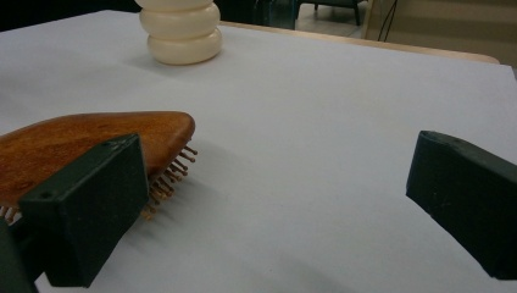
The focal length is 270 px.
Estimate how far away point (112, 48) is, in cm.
42.1
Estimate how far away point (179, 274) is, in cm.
13.2
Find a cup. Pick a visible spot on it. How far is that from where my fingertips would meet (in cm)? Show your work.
Where the fingertips would meet: pixel (279, 161), depth ≈ 11.2 cm
Cup: pixel (184, 29), depth ≈ 32.1 cm
Forward = object depth − fingertip depth = 32.1 − 11.2 = 20.9 cm
Right of the fingertips ≈ -9.8 cm
Down from the fingertips ≈ -14.8 cm
Straight-line distance = √(forward² + right² + down²) = √(20.9² + (-9.8)² + (-14.8)²) = 27.4 cm
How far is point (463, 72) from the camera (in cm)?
30.6
